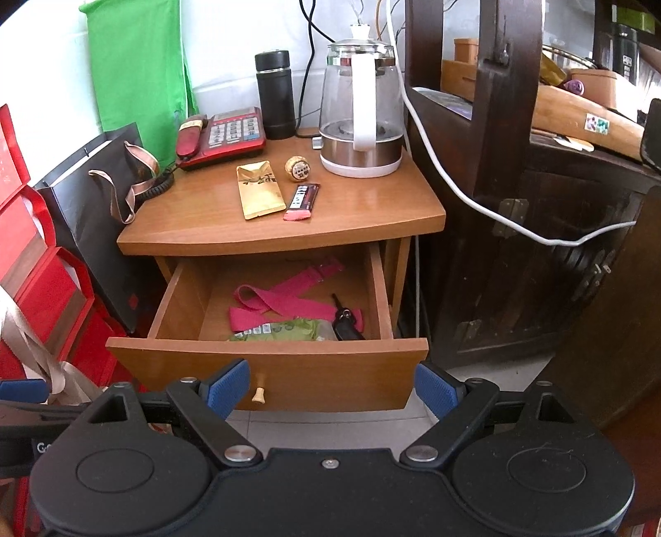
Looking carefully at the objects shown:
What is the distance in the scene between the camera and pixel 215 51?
20.27 inches

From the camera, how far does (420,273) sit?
551 millimetres

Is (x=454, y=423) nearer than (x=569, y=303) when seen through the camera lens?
Yes

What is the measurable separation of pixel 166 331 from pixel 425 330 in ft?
1.48

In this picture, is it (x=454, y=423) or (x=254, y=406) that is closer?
(x=454, y=423)

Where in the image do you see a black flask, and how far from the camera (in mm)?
[274,95], 525 mm

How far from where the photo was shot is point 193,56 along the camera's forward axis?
510mm

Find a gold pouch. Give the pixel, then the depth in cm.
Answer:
[260, 189], 40.1 cm

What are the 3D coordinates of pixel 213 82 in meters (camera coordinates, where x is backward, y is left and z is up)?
(-0.572, 0.288, 0.491)

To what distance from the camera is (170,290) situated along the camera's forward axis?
40.7cm

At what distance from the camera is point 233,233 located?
14.35 inches

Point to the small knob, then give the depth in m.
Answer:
(260,394), 0.335 m

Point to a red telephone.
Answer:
[222,136]

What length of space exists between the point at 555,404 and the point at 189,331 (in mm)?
483

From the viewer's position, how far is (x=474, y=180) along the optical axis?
32.9cm

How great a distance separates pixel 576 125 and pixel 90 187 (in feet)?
2.27

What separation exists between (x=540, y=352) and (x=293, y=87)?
88.3 centimetres

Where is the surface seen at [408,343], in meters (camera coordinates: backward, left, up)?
(-0.286, -0.070, -0.051)

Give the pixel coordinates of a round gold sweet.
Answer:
(298, 169)

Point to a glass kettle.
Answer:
[362,119]

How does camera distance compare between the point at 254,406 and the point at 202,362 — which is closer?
the point at 202,362

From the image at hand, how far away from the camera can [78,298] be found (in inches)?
13.23

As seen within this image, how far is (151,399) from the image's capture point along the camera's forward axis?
0.255 feet
